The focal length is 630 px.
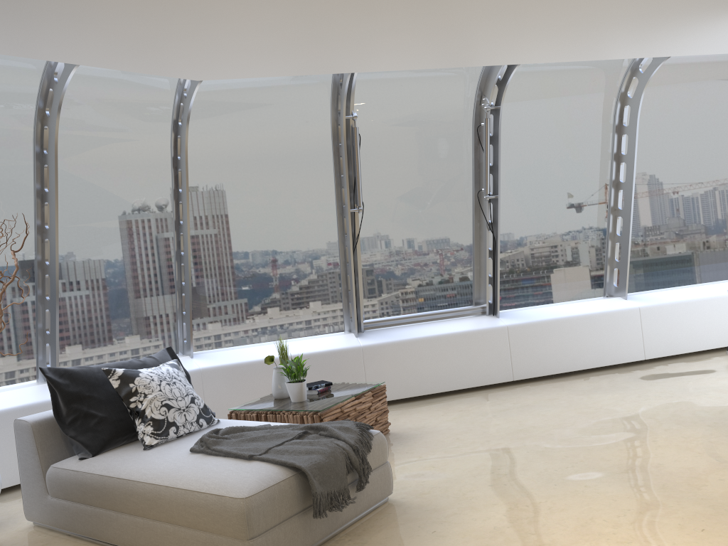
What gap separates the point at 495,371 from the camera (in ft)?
21.2

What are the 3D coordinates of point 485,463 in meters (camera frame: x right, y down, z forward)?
(0.80, 1.26, 4.19)

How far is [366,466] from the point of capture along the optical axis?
11.4ft

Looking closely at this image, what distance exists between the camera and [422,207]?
21.4 ft

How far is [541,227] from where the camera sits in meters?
6.88

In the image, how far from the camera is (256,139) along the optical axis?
5.96m

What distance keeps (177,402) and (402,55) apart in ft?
9.49

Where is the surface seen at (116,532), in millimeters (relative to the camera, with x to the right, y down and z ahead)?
(-1327, 1391, 3385)

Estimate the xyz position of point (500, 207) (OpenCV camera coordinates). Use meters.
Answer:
(1.37, -0.66, 6.36)

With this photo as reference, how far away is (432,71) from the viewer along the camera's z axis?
5914mm

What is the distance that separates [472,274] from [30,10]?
4.81 metres

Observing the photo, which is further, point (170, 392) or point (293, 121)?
point (293, 121)

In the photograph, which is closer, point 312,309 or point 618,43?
point 618,43

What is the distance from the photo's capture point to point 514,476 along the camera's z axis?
3.87 m

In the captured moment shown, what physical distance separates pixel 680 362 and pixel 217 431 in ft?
17.1

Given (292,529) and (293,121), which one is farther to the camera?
(293,121)

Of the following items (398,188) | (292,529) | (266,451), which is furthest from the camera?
(398,188)

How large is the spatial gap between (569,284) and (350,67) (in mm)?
3807

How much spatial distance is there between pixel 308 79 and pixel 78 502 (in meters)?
3.87

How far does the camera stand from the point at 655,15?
4.41 metres

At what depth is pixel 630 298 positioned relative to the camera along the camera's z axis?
277 inches

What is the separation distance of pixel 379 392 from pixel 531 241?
9.18 ft

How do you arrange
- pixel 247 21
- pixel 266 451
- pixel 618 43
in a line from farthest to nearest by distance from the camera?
1. pixel 618 43
2. pixel 247 21
3. pixel 266 451
